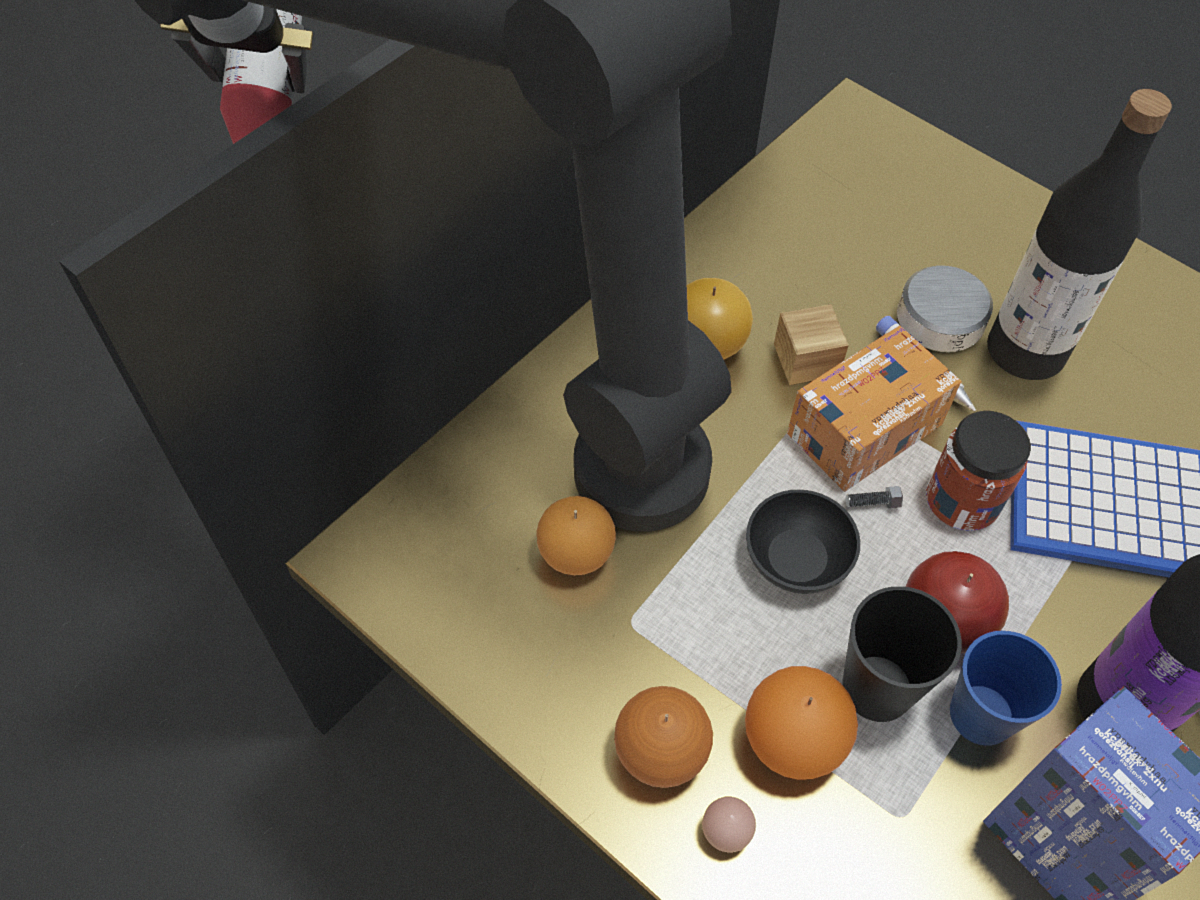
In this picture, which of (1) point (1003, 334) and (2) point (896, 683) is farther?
(1) point (1003, 334)

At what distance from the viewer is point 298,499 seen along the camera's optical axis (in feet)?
3.916

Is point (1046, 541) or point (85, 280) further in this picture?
point (1046, 541)

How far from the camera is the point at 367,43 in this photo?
91.09 inches

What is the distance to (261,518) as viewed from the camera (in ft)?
3.811

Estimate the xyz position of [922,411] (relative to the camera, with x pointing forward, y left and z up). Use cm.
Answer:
(104.1, -27.8, 3.3)

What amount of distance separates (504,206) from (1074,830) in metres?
0.737

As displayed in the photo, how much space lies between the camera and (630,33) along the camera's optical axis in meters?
0.668

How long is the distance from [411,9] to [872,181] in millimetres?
663

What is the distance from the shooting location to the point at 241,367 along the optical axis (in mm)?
1005

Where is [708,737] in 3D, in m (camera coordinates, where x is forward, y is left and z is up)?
(0.894, -0.080, -0.213)

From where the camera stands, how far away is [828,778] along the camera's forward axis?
3.052 feet

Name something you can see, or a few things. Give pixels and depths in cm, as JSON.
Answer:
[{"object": "bottle", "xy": [1077, 249], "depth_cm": 99.1}, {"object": "cup", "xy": [898, 651], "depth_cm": 96.4}]

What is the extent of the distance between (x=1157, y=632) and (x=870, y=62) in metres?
1.706

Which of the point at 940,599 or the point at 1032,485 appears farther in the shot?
the point at 1032,485

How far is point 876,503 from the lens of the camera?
1.051 m

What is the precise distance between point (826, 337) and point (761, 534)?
19.9 cm

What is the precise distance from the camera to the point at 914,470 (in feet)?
3.545
